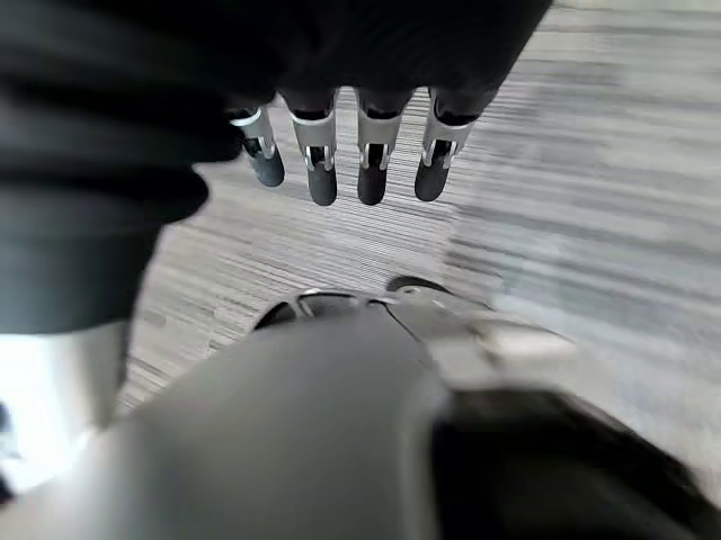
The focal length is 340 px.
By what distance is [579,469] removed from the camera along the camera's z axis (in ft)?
0.351

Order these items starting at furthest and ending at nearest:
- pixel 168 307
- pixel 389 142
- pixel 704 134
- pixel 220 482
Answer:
pixel 168 307 > pixel 704 134 > pixel 389 142 > pixel 220 482

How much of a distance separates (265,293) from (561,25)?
2.144ft

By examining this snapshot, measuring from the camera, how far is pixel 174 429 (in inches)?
3.92

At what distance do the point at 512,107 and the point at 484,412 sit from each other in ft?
1.804

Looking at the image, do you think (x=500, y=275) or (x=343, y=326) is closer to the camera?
(x=343, y=326)

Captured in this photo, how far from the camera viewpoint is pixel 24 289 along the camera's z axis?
0.072 meters

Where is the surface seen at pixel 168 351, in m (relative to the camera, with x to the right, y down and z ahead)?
(-0.420, 0.157, 0.780)

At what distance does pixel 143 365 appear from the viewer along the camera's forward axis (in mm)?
815

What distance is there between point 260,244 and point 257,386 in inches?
23.82

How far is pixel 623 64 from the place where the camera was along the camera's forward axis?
470mm

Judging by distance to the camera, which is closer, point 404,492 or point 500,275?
point 404,492

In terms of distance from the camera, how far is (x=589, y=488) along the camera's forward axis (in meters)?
0.101

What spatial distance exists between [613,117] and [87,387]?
637 millimetres

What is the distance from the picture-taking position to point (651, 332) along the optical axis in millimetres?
450

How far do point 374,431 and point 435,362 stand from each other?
0.061 m

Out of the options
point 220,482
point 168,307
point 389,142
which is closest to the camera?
point 220,482

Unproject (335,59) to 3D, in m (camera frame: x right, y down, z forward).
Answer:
(-0.003, -0.040, 0.060)

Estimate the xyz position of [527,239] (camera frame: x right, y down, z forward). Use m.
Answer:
(0.261, -0.066, 0.505)

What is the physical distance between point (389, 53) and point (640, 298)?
554mm

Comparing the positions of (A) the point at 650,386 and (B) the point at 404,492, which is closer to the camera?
(B) the point at 404,492

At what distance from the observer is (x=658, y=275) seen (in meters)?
0.450

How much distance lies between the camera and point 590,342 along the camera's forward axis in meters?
0.475
